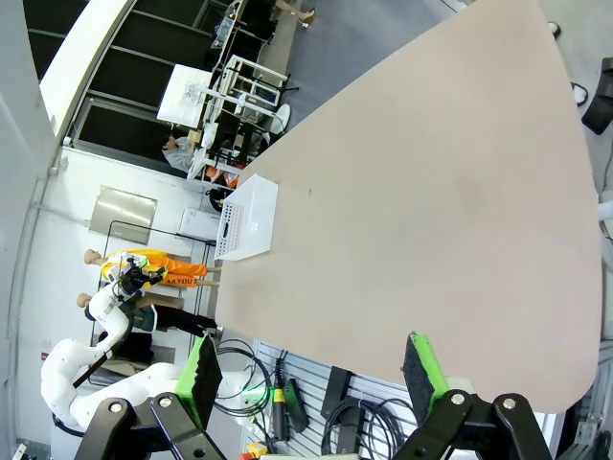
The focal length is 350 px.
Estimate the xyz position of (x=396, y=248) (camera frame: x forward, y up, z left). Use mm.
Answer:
(515, -11, -134)

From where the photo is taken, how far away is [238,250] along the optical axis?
102.8cm

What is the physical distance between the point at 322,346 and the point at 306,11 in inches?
171.95

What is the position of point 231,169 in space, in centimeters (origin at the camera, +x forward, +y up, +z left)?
(326.8, 70.0, 74.4)

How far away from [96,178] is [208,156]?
6.081 ft

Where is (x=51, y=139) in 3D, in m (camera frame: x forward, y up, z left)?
(3.111, 1.178, 2.971)

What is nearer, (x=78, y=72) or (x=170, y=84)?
(x=170, y=84)

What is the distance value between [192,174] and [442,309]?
11.148ft

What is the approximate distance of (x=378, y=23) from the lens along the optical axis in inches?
88.70

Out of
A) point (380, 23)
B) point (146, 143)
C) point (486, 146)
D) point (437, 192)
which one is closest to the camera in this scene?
point (486, 146)

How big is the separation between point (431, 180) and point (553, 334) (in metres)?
0.276

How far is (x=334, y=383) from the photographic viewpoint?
2.505 ft

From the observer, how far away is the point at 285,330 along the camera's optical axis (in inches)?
29.56

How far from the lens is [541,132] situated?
32.9cm

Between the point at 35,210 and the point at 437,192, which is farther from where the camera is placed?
the point at 35,210

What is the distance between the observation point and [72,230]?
3.616 m

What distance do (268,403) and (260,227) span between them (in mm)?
537

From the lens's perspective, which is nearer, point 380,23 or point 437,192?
point 437,192

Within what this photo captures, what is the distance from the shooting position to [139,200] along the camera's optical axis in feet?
13.360

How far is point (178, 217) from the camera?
4310 millimetres

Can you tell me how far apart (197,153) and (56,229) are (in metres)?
2.144

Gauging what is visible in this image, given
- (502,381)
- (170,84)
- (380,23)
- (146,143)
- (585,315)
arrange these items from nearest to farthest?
(585,315) < (502,381) < (380,23) < (170,84) < (146,143)

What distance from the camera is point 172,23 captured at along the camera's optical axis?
428.9 centimetres
